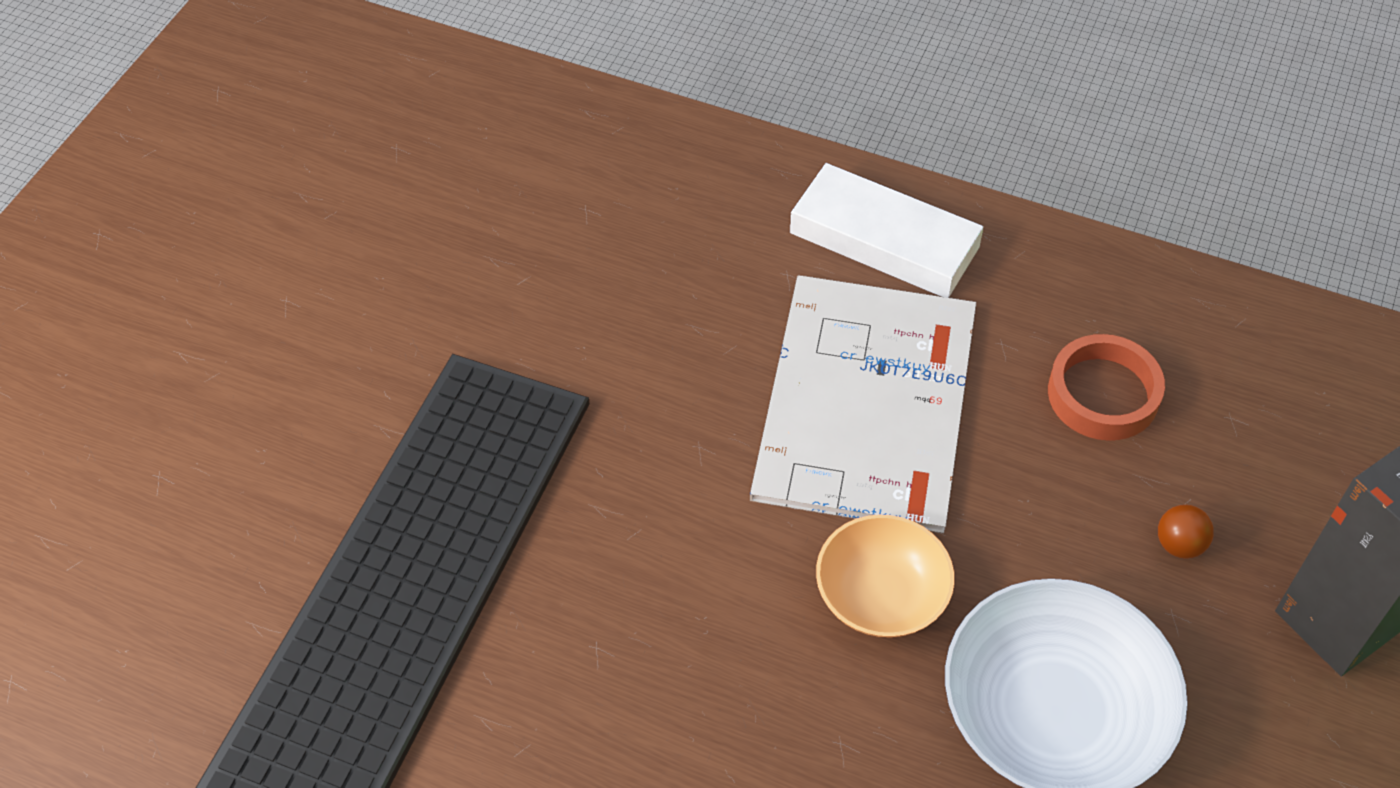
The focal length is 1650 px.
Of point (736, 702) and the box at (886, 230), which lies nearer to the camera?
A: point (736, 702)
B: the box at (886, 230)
A
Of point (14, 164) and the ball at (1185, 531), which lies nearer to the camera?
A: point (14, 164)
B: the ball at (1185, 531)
B
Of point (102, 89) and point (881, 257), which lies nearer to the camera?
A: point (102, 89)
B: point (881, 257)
B
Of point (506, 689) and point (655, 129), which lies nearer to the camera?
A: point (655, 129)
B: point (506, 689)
B
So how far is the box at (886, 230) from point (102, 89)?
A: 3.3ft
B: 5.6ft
B
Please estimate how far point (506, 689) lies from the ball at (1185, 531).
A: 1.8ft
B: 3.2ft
A
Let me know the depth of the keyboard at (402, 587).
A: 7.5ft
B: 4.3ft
B
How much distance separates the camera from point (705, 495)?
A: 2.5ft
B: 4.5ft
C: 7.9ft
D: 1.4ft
B
